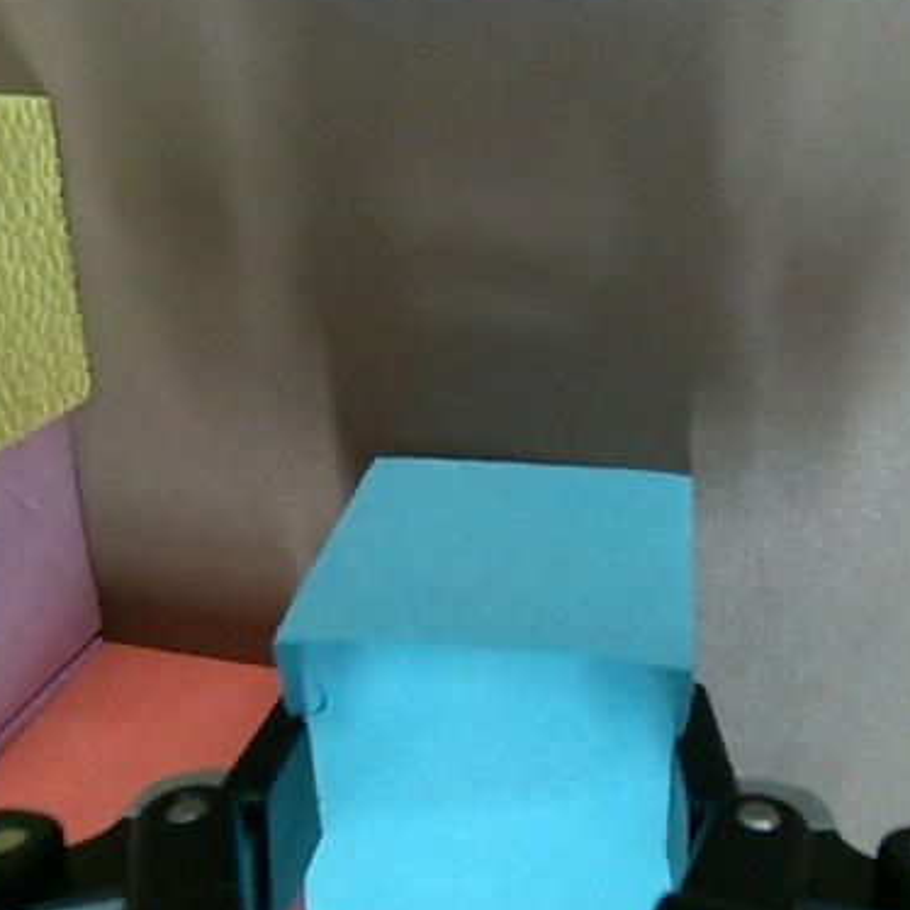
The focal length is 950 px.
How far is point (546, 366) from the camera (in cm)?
17.5
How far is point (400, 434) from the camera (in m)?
0.185
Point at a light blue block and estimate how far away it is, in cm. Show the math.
Location: (487, 641)
Edges: (287, 695), (683, 717)
Size in pixels = sqrt((683 - 287)**2 + (717 - 695)**2) = 397 px
Physical size ~ 5.7 cm
Depth = focal length * physical size / size in pixels = 950 * 5.7 / 397 = 13.6 cm
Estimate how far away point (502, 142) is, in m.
0.161
